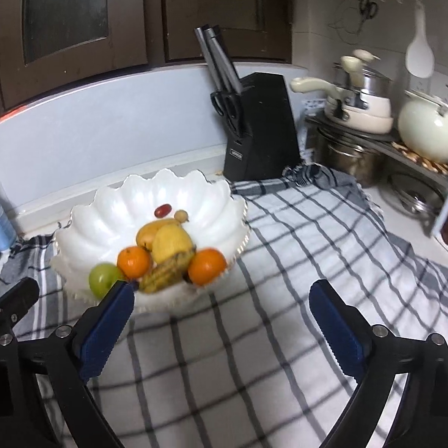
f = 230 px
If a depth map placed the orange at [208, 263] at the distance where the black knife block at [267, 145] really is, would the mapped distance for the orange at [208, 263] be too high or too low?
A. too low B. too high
B
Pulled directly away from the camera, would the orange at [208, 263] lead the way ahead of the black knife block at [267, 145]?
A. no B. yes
A
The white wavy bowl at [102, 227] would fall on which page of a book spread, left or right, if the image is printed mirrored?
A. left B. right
B
